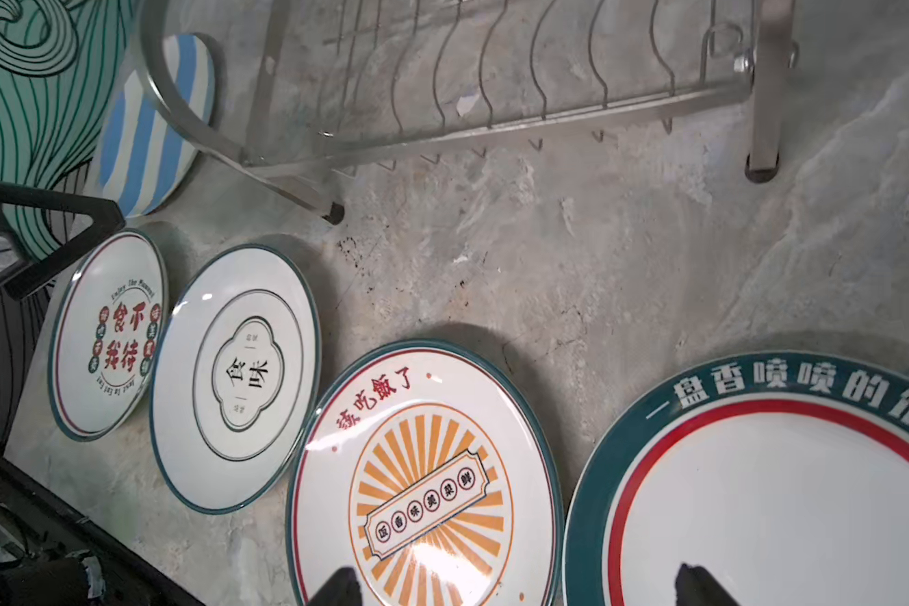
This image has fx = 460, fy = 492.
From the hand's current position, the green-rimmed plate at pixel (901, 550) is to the right.
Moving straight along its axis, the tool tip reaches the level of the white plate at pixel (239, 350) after 28.6 cm.
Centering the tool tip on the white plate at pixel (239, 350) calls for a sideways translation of 23.3 cm to the left.
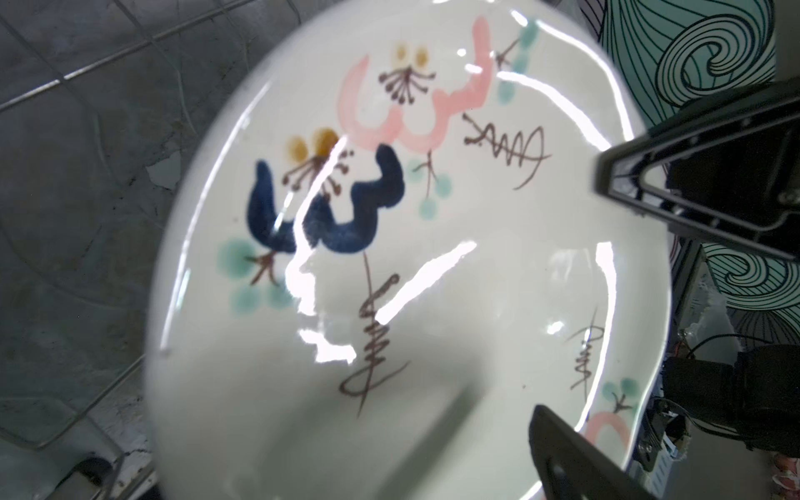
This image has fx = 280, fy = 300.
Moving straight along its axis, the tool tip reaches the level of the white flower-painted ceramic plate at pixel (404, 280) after 2.8 cm.
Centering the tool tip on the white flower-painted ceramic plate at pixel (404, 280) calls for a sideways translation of 0.5 cm to the right.
